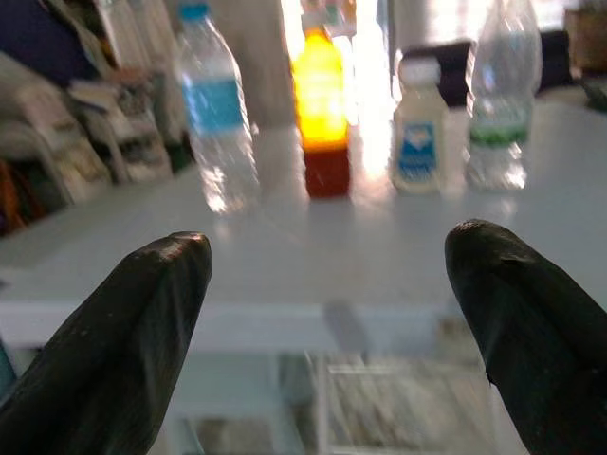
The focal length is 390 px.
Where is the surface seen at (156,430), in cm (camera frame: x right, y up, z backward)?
(-2.8, -3.9, -7.3)

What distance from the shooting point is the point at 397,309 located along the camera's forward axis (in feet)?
0.83

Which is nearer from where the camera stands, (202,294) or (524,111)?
(202,294)

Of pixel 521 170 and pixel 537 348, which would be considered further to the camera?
pixel 521 170

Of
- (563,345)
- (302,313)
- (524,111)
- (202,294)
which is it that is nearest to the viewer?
(563,345)

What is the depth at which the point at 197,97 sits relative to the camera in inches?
15.50

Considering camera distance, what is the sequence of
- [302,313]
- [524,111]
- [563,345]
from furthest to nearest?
[524,111] > [302,313] > [563,345]

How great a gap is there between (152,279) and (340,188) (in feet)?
1.24

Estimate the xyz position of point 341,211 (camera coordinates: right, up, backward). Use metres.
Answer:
(0.041, 0.014, -0.415)

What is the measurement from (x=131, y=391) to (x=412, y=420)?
3.574 feet

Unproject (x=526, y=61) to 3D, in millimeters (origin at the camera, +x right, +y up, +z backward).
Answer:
(207, 152, -354)

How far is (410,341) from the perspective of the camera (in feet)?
0.83

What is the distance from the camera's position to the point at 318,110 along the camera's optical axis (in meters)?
0.41

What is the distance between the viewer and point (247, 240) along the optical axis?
0.39 m

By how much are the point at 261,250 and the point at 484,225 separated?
28.2 cm

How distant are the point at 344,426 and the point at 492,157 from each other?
2.821 feet

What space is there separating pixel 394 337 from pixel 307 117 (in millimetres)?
258

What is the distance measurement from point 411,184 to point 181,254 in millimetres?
371

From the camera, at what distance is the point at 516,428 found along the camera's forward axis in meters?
0.07

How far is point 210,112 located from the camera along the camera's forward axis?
397 mm

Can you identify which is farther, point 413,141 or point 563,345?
point 413,141

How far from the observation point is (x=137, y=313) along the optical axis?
2.49 inches

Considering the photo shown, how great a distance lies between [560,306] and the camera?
0.06 meters
